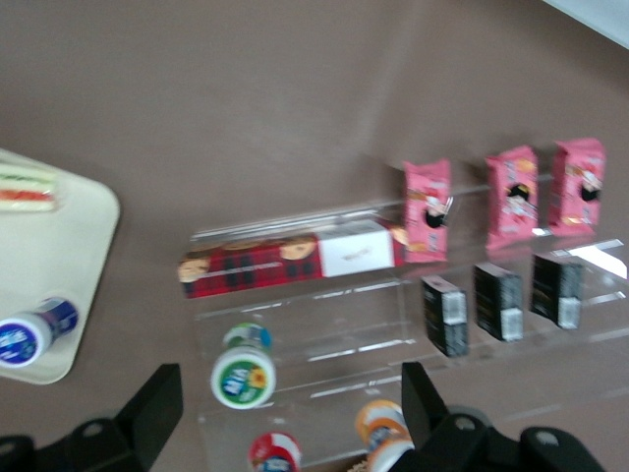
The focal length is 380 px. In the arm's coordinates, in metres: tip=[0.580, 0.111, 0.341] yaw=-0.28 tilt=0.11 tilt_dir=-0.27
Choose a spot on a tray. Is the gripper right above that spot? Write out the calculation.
Tray: pixel (70, 247)
Where the gripper would land: (285, 260)
Offset right in the picture ≈ -0.264 m
Offset up in the picture ≈ 0.008 m
Picture right, in the arm's axes = (cos(yaw), sin(yaw)) = (cos(-0.28), sin(-0.28)) = (0.961, -0.276)
Picture up, in the arm's axes = (-sin(yaw), cos(yaw)) = (0.276, 0.961)
Move = offset right * picture right + offset up * picture up = -0.264 * (0.961, -0.276) + 0.008 * (0.276, 0.961) = (-0.251, 0.081) m
New position = tip + move = (0.580, 0.111) + (-0.251, 0.081) = (0.329, 0.192) m
Length of the move = sqrt((-0.251)^2 + 0.081^2) = 0.264 m
Lined up (within 0.02 m)? 0.264 >= 0.02, so no
